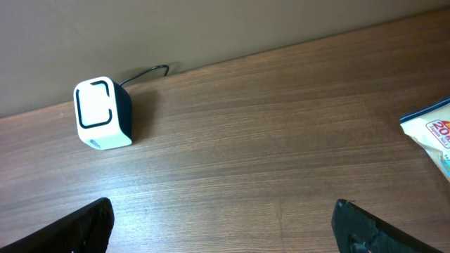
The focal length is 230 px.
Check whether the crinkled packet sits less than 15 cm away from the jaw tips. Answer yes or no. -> No
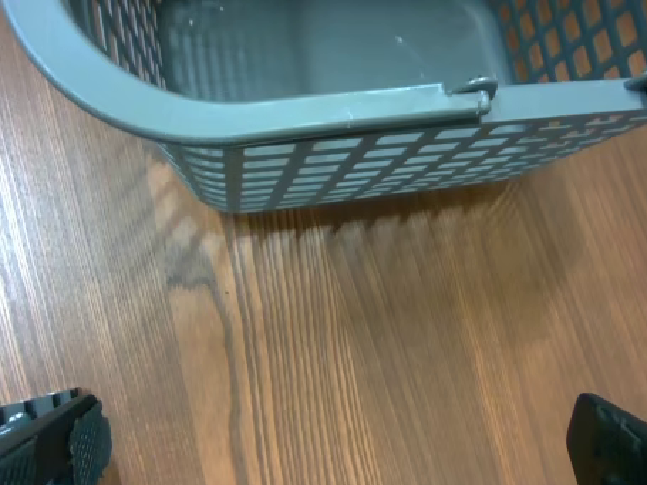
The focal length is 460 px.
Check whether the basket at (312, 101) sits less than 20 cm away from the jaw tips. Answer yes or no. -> Yes
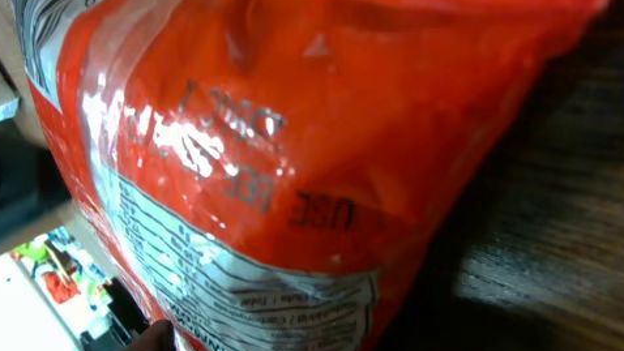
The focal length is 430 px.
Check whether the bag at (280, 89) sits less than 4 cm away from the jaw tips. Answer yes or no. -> No
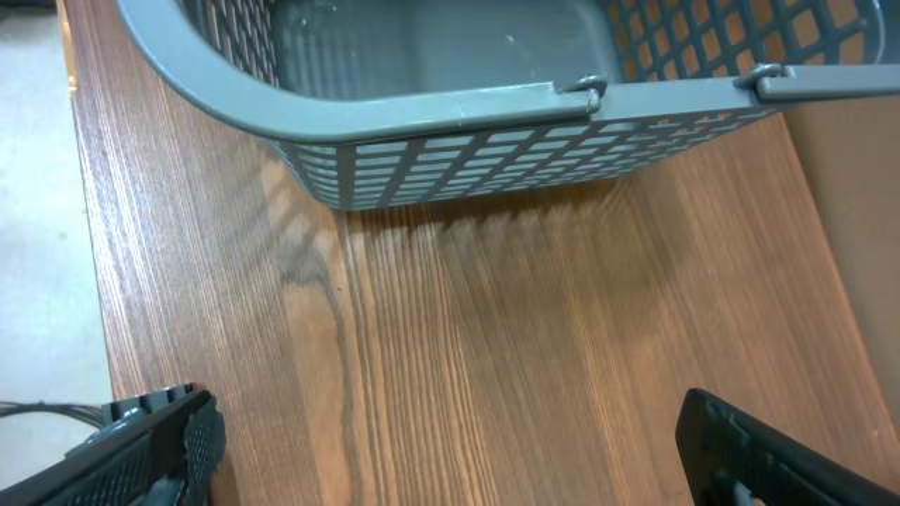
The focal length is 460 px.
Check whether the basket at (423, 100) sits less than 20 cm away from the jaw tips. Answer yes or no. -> Yes
